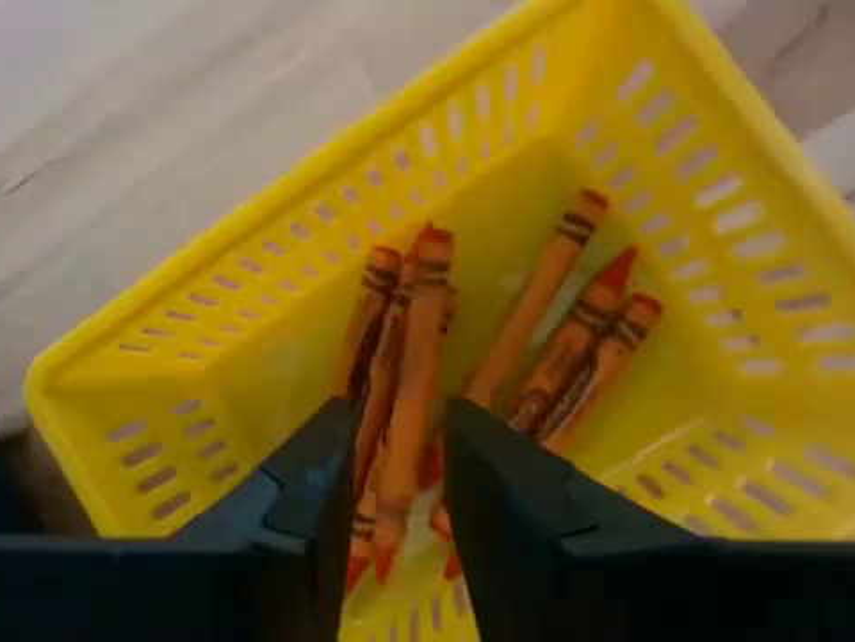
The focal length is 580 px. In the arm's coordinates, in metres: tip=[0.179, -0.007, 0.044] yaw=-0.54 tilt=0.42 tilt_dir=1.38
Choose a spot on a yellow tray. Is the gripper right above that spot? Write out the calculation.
Yellow tray: pixel (223, 293)
Going straight down, the gripper lands at: (415, 406)
Gap right in the image ~ -0.044 m
Gap up in the image ~ 0.028 m
Image right, in the arm's axes = (cos(yaw), sin(yaw)) = (cos(-0.54), sin(-0.54)) = (0.858, -0.514)
Image up, in the arm's axes = (-sin(yaw), cos(yaw)) = (0.514, 0.858)
Move = gap right * image right + gap up * image up = -0.044 * (0.858, -0.514) + 0.028 * (0.514, 0.858) = (-0.023, 0.047) m
New position = tip + move = (0.179, -0.007) + (-0.023, 0.047) = (0.156, 0.040) m
Length of the move = sqrt((-0.023)**2 + 0.047**2) = 0.052 m
Lined up (within 0.02 m)? 0.052 >= 0.02, so no
